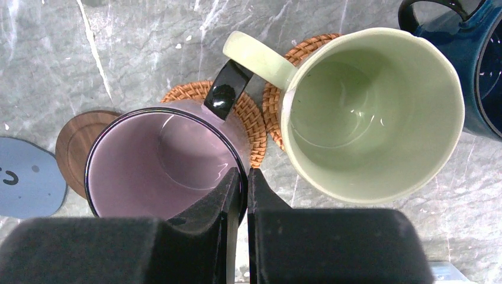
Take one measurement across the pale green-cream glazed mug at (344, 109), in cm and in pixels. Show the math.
True size ~ 8.2 cm
Edges: (342, 36), (347, 202)
Size in the image = sqrt((347 - 342)**2 + (202 - 36)**2) = 166 px
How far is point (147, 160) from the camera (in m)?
0.19
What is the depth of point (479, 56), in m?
0.12
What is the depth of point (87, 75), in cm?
21.5
